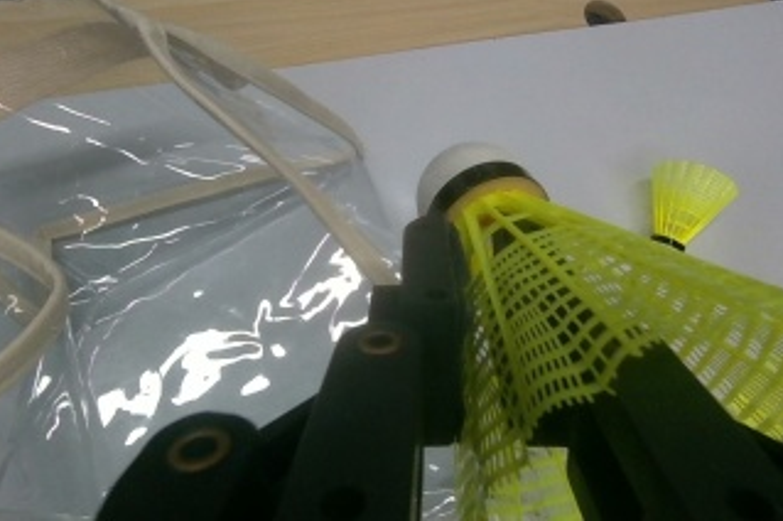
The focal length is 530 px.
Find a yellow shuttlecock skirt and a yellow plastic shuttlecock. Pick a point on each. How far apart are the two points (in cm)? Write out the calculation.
Yellow shuttlecock skirt: pixel (565, 330), depth ≈ 7.6 cm
Yellow plastic shuttlecock: pixel (693, 188), depth ≈ 39.5 cm
Offset in the image plane ≈ 19.0 cm
Depth offset = 39.5 − 7.6 = 31.9 cm
Distance = √(offset in the image plane² + depth offset²) = √(19.0² + 31.9²) = 37.1 cm
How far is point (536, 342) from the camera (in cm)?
7.8
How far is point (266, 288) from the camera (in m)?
0.332
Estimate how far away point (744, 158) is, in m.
0.487
